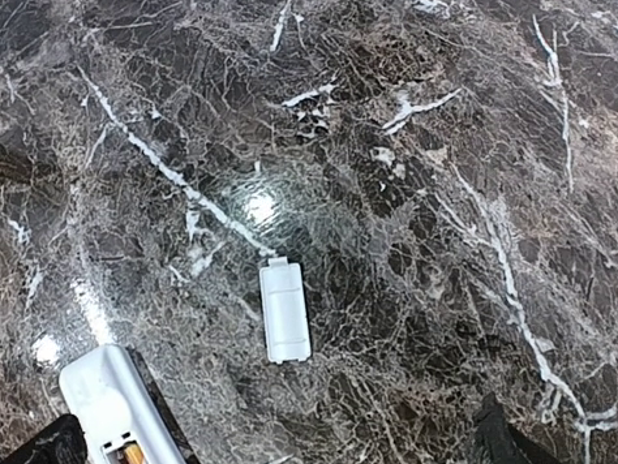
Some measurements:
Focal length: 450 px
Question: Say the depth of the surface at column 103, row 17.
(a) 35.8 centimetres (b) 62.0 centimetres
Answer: (a) 35.8 centimetres

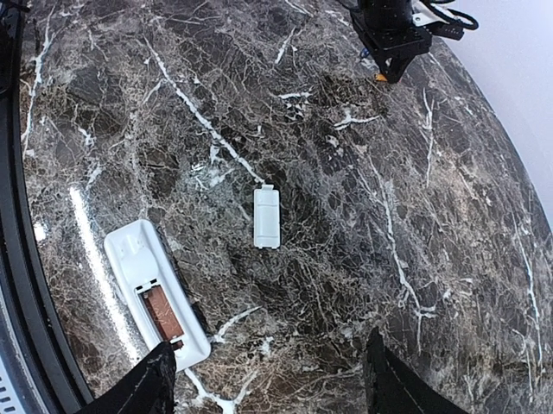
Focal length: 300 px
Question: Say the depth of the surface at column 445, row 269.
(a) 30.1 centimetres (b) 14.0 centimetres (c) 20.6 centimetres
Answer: (a) 30.1 centimetres

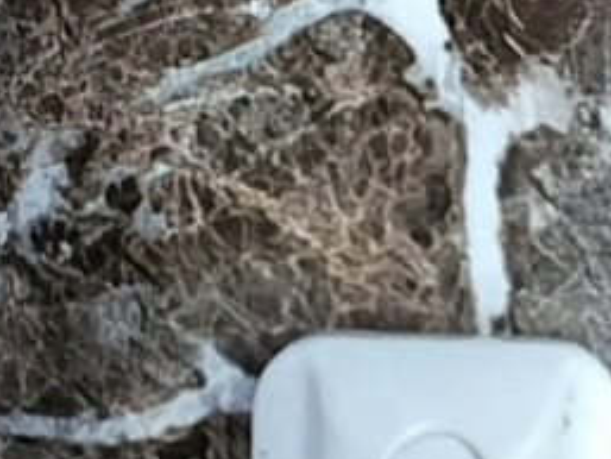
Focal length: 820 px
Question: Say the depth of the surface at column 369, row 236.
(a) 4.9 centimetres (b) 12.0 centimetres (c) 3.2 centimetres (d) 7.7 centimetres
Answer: (b) 12.0 centimetres

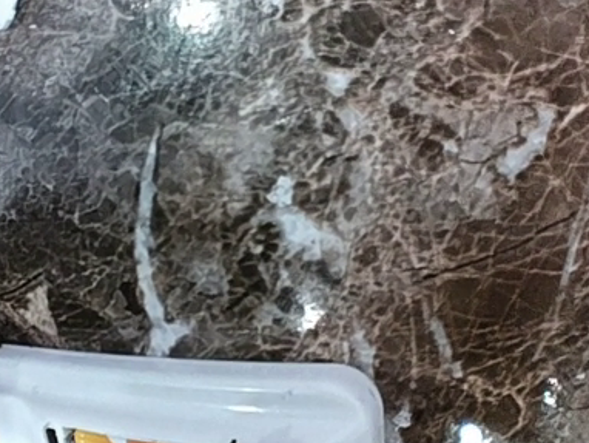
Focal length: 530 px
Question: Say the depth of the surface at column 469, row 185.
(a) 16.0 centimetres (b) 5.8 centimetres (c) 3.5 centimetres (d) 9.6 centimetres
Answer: (d) 9.6 centimetres

